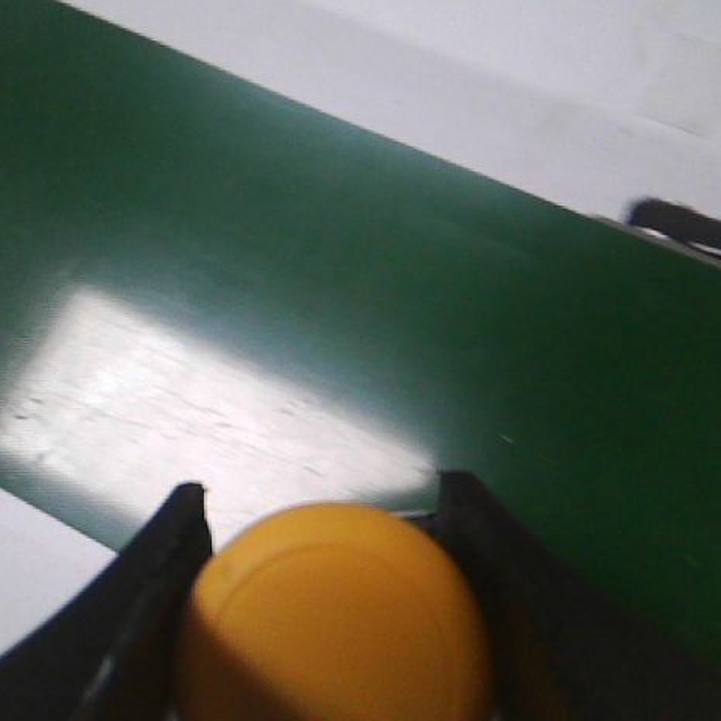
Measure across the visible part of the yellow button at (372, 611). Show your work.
Actual span ≈ 3.5 cm
Edges: (186, 611), (478, 611)
Apparent span = 478 - 186 = 292 px
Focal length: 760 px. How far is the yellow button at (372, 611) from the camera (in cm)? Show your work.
Depth = focal length * actual span / apparent span = 760 * 3.5 / 292 = 9.1 cm
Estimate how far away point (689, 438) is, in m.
0.206
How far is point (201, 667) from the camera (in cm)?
8.8
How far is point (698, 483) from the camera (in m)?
0.204
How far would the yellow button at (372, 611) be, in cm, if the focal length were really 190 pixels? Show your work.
Depth = focal length * actual span / apparent span = 190 * 3.5 / 292 = 2.3 cm
